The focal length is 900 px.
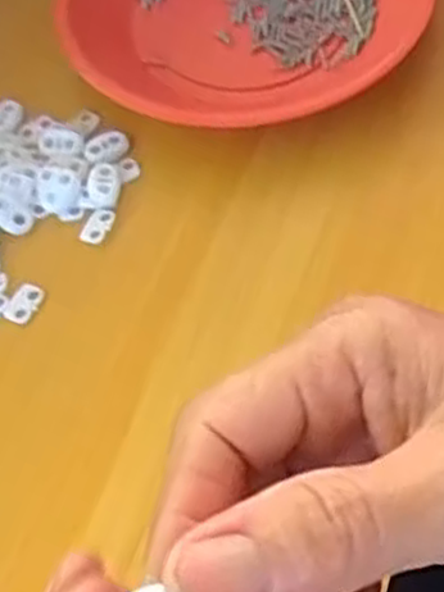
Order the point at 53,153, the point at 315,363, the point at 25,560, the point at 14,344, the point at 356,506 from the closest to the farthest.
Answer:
the point at 356,506
the point at 315,363
the point at 25,560
the point at 14,344
the point at 53,153

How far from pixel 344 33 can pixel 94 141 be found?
0.469 feet

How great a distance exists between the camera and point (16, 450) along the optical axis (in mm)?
387

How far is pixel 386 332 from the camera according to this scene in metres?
0.196

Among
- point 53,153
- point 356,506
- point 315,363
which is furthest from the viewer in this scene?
point 53,153

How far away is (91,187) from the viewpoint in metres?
0.432

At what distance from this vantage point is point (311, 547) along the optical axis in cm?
17.3

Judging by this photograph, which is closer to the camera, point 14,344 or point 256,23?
point 14,344

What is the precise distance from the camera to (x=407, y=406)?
0.192 meters

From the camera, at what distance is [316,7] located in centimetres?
48.1

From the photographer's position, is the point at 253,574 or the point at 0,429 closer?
the point at 253,574

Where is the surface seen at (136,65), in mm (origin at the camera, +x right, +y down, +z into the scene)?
(-44, -121, 474)

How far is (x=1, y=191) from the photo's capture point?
43.3 centimetres

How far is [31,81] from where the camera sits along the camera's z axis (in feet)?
2.054

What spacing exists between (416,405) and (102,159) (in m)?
0.286

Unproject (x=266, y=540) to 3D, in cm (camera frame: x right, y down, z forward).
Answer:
(0.9, 4.7, 17.6)

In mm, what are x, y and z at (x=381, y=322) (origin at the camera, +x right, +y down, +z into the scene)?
(35, 6, 197)

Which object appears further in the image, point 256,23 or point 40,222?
point 256,23

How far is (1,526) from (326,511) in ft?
0.742

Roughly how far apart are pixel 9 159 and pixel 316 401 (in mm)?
291

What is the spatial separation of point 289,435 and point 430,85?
328 mm

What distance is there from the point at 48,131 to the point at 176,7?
0.109 m

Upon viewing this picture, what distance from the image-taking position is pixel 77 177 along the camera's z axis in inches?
17.14
